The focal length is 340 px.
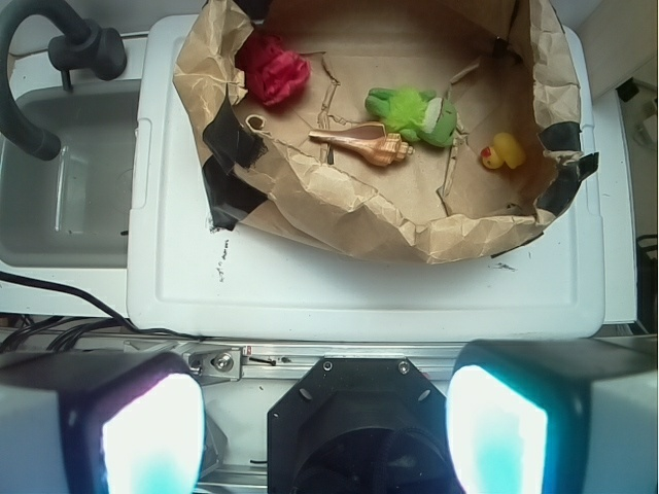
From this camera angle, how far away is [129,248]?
299 mm

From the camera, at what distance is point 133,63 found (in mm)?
321

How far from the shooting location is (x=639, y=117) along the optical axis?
0.296 metres

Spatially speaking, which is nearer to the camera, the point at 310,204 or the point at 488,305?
the point at 310,204

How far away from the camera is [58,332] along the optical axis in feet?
0.979

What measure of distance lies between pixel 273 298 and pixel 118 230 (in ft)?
0.517

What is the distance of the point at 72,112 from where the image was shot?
319mm

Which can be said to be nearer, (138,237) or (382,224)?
(382,224)

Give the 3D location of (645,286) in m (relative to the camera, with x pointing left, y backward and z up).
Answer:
(-0.309, -0.285, -0.032)

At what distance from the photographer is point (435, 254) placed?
0.183 m

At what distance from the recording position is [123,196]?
1.016 feet

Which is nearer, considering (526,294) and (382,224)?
(382,224)

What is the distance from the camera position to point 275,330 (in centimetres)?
29.0

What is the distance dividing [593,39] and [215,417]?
0.487 m

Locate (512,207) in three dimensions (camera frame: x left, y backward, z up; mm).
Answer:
(-166, -277, 37)

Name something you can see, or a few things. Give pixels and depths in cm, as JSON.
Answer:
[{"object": "duck", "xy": [503, 151], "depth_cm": 27.8}]

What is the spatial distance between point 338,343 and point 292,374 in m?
0.046

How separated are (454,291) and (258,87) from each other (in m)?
0.239
